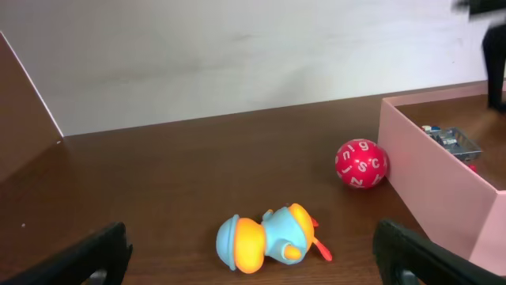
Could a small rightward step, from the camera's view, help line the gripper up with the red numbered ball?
yes
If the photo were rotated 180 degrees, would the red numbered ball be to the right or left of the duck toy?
left
